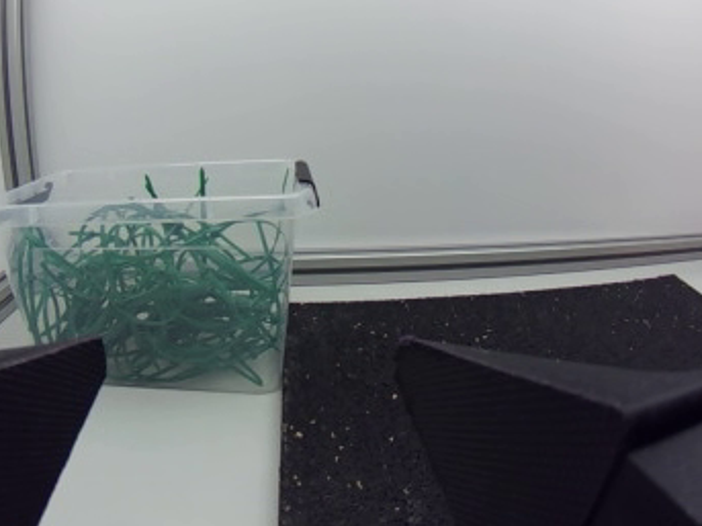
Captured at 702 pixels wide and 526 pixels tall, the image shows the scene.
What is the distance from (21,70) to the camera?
46.3 centimetres

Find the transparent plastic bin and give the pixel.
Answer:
(84, 195)

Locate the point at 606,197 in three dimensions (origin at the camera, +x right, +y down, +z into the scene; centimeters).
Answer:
(43.7, -9.7, 69.4)

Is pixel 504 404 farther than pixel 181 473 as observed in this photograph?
No

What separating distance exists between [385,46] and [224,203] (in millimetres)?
389

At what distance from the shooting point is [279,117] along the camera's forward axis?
581 millimetres

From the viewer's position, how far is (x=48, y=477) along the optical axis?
0.075 meters

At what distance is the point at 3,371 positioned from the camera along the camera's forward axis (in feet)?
0.202

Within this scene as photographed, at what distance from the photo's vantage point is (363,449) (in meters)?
0.309

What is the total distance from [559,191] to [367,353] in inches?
17.38

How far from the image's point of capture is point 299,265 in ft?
1.996

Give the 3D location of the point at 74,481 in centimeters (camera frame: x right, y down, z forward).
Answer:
(-17.9, 15.8, 25.3)

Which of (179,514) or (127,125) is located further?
(127,125)

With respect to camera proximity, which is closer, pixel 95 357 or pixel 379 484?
pixel 95 357

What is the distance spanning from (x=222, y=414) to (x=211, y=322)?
0.077 metres

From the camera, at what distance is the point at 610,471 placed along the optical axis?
0.168 feet

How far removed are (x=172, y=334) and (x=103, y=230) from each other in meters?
0.102

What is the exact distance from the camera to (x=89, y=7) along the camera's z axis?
0.484 meters
